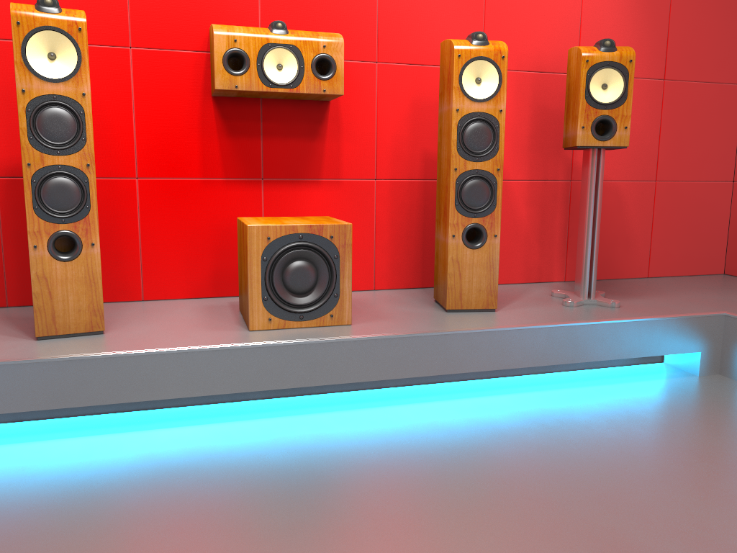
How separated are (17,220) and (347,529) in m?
1.83

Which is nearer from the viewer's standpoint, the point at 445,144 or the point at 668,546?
the point at 668,546

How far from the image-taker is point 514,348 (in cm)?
226

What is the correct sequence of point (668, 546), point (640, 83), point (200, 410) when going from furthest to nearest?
point (640, 83), point (200, 410), point (668, 546)

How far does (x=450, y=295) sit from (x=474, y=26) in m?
1.26

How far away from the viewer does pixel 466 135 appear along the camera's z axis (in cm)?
237

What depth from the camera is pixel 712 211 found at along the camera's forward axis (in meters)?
3.40

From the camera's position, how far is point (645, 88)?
10.4 ft

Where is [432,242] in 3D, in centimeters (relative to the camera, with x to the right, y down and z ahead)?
(30, -16, 296)

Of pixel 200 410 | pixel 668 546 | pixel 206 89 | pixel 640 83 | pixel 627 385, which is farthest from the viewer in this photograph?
pixel 640 83

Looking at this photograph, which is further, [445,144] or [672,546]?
[445,144]

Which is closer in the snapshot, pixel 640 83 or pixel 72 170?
pixel 72 170

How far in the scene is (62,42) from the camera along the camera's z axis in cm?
193

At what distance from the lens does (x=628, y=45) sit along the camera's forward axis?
309 cm

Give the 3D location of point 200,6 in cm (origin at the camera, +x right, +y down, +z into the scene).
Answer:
(-66, -106, 252)

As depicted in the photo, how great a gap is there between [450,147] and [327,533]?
4.88 ft

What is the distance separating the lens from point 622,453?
1.82 m

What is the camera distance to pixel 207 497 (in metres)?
1.56

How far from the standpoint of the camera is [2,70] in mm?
2357

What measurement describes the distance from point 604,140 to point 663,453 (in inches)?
48.9

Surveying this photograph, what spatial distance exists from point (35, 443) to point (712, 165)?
10.9 ft

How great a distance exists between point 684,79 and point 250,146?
221cm

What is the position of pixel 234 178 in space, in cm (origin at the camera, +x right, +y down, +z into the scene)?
(-56, -41, 266)
